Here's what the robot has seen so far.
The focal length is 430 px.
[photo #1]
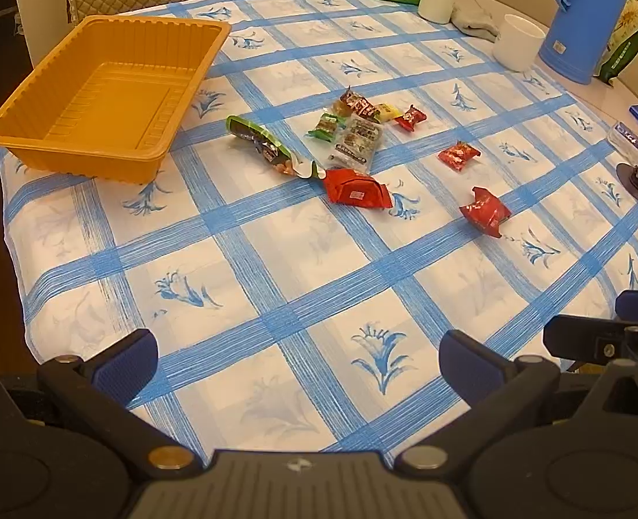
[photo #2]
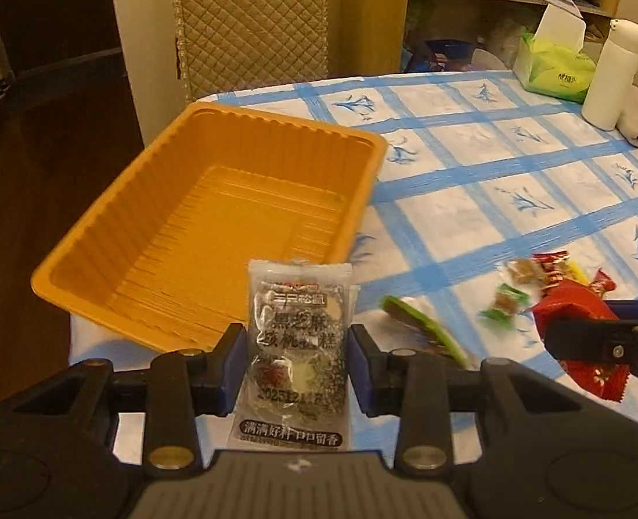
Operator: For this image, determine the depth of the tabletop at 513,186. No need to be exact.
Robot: The tabletop at 513,186 sits about 47 cm away.
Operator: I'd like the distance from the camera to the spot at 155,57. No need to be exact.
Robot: 122 cm, roughly.
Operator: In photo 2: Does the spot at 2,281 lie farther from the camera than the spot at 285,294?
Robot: yes
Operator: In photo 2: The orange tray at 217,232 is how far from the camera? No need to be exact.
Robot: 40 cm.
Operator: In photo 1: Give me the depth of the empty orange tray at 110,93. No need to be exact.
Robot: Estimated at 47 cm.
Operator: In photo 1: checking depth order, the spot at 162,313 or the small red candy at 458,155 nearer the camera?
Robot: The spot at 162,313, I think.
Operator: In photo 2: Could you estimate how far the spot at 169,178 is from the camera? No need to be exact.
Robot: Maybe 40 cm.
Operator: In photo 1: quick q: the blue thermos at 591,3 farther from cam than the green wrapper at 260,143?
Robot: yes
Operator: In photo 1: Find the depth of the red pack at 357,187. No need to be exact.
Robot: 41 cm or so.
